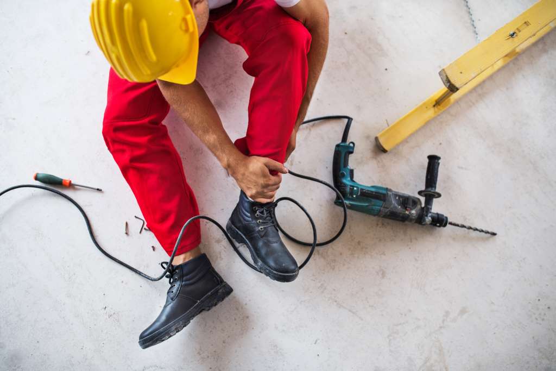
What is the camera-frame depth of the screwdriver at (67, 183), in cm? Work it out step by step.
Edge pixels: (33, 177), (102, 190)
Actual span across the view ~ 25.8 cm
Span in the image = sqrt((102 - 33)**2 + (190 - 177)**2) = 70 px
Focal length ~ 310 px
Depth = focal length * actual span / span in the image = 310 * 25.8 / 70 = 114.3 cm
